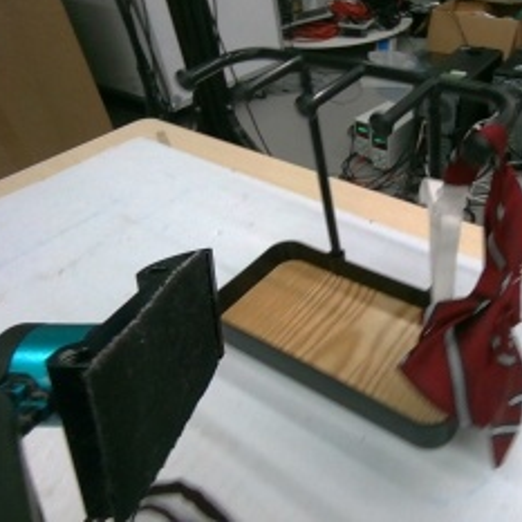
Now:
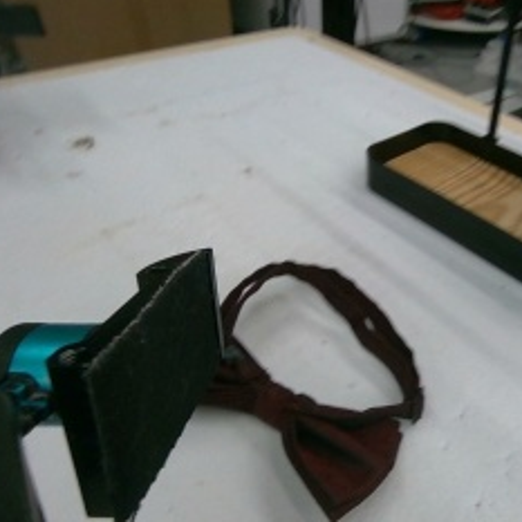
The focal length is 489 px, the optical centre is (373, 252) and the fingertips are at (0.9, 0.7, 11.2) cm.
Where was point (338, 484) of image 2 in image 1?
out of view
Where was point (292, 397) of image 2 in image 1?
out of view
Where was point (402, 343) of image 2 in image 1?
out of view
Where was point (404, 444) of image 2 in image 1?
out of view
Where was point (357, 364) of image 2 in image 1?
out of view
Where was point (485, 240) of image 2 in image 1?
[335, 391]
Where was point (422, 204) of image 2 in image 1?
[271, 357]
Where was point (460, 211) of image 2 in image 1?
[306, 367]
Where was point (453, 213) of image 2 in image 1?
[301, 369]
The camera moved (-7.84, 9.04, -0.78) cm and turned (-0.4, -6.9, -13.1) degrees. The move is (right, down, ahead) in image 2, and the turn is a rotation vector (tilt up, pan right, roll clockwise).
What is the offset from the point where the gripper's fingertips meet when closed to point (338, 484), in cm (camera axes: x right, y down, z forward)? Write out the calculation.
Match in image 1: out of view, so can't triangulate
Depth ≈ 19.1 cm
Right of the camera = (x - centre x) × depth / focal length = (338 - 373) × 19.1 / 489 = -1.4 cm
Down from the camera = (y - centre y) × depth / focal length = (484 - 252) × 19.1 / 489 = 9.1 cm
From the fingertips = (right, down, depth) - fingertips = (-1.4, 9.1, 19.1) - (0.9, 0.7, 11.2) = (-2.3, 8.4, 7.9) cm
Between the fingers? no
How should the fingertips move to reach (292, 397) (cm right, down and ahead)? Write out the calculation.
Match in image 1: out of view, so can't triangulate
Depth ≈ 22.1 cm
Right of the camera = (x - centre x) × depth / focal length = (292 - 373) × 22.1 / 489 = -3.7 cm
Down from the camera = (y - centre y) × depth / focal length = (397 - 252) × 22.1 / 489 = 6.6 cm
From the fingertips = (right, down, depth) - fingertips = (-3.7, 6.6, 22.1) - (0.9, 0.7, 11.2) = (-4.6, 5.9, 10.9) cm
Between the fingers? no
